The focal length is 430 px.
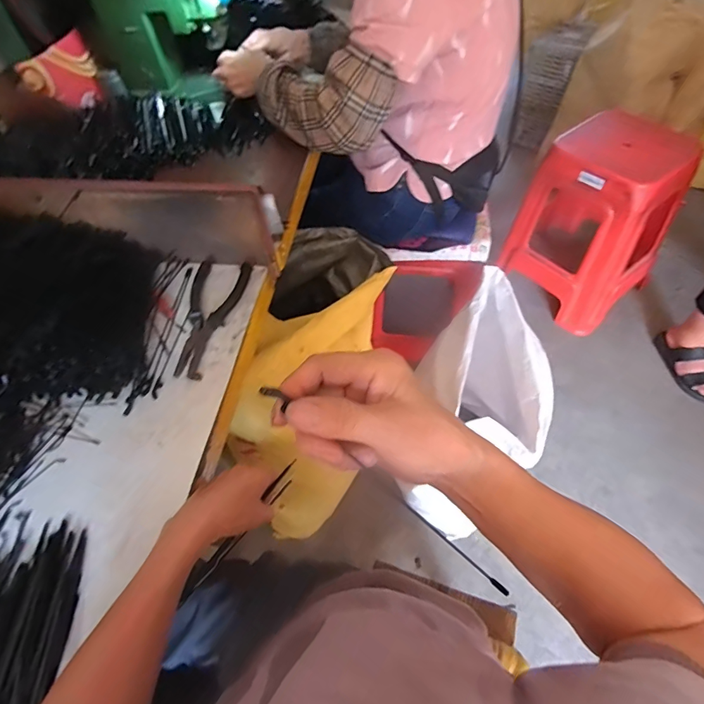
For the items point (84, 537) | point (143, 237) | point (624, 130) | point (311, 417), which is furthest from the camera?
point (624, 130)

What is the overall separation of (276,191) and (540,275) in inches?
39.01

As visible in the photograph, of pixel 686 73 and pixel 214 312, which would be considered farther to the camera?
pixel 686 73

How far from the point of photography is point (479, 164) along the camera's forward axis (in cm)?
91.2

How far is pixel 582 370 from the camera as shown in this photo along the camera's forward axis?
1.311 metres

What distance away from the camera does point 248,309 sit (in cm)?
56.2

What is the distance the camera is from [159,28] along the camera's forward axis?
835mm

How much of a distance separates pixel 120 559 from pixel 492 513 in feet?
1.075

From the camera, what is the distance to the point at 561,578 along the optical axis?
27.7 centimetres

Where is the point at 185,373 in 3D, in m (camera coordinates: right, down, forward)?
(-0.196, 0.025, 0.506)

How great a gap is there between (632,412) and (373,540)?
79.5 cm

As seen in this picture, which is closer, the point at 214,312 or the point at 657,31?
the point at 214,312

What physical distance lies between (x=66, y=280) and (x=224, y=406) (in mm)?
250

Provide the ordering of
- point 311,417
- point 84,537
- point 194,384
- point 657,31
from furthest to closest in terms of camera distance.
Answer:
point 657,31 → point 194,384 → point 84,537 → point 311,417

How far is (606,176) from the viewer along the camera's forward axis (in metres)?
1.150

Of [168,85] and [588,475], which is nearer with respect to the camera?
[168,85]

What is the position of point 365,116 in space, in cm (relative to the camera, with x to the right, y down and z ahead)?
(2.2, -38.2, 69.5)

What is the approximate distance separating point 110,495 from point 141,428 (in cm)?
7.3

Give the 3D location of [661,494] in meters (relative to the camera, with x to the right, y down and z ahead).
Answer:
(0.826, 0.381, 1.143)

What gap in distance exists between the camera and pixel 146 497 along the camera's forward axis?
42.0 centimetres

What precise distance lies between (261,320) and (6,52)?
0.767 metres

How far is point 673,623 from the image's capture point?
255 mm

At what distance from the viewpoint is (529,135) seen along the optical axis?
6.350ft
